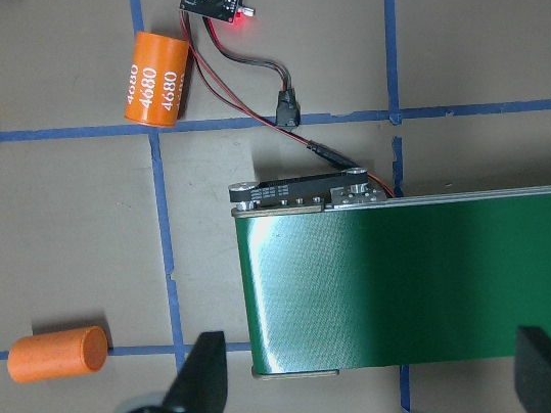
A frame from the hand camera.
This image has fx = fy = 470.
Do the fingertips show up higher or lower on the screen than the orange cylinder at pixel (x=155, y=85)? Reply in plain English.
The fingertips are lower in the frame.
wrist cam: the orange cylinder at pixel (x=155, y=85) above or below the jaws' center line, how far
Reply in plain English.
Shift 0.102 metres up to line up.
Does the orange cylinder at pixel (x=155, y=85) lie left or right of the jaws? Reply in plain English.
Going by the photo, left.
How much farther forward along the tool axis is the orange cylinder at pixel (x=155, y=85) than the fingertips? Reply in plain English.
0.273 metres.
